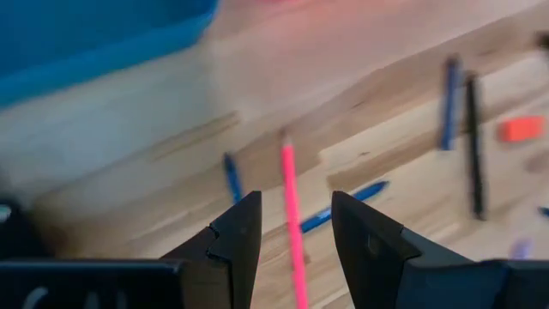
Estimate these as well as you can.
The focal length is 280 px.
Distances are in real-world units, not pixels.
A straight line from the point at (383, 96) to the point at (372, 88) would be 12 mm long.
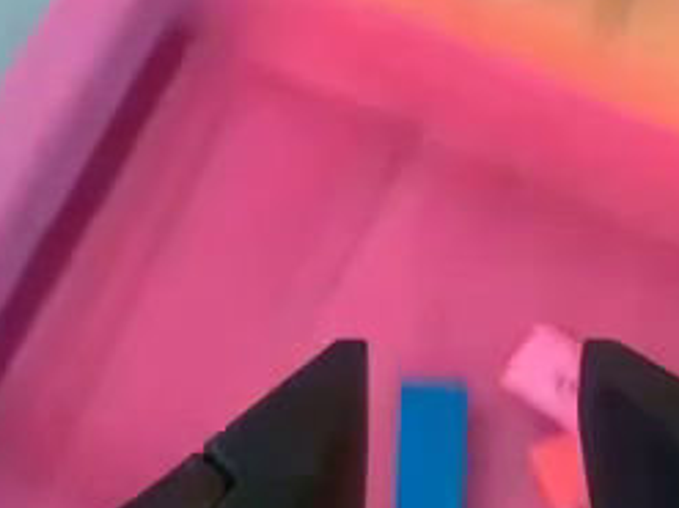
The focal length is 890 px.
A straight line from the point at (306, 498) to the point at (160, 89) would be 273 mm long.
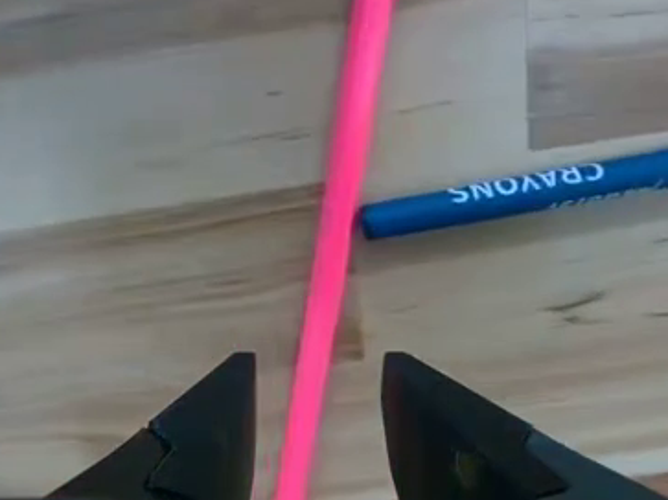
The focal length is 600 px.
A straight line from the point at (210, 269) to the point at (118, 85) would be 43 mm long.
